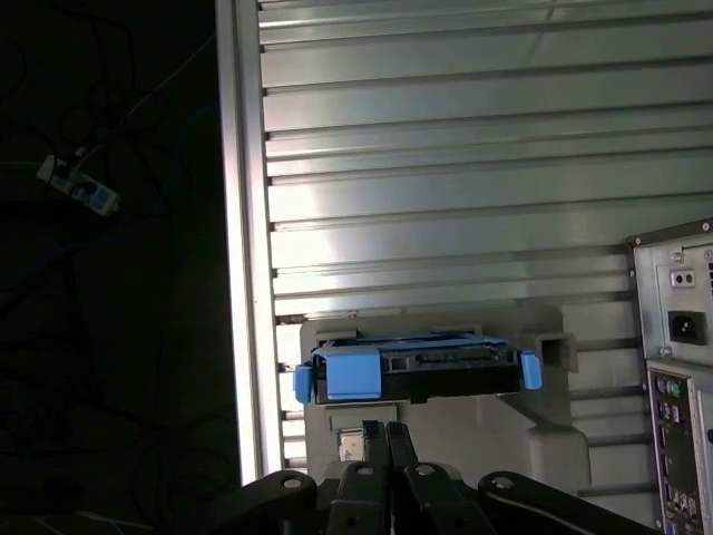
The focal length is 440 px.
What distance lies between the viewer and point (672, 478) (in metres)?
0.333

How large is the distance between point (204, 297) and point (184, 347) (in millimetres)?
147

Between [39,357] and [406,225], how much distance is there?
1255mm

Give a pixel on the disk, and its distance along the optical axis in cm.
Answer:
[418, 378], 21.5 cm

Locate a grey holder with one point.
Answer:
[500,441]

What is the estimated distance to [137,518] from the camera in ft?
3.896

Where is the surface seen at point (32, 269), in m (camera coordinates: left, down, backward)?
(0.895, -0.011, -1.206)

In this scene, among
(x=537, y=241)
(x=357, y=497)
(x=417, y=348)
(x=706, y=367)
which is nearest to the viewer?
(x=357, y=497)

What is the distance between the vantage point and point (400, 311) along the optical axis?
374 millimetres

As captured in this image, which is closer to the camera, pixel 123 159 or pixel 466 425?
pixel 466 425

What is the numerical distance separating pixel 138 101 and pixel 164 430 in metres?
0.922

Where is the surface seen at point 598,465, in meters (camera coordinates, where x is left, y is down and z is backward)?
(-0.201, 0.159, -0.362)

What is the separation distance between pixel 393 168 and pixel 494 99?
107 mm

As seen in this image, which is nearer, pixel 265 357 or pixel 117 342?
pixel 265 357

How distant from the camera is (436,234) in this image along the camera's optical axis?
376 mm

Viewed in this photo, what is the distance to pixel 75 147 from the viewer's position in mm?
1228

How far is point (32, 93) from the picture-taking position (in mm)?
1236

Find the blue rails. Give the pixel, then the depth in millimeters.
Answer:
(354, 376), 211 millimeters

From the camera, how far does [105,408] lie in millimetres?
1183

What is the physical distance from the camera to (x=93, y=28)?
1.255 meters
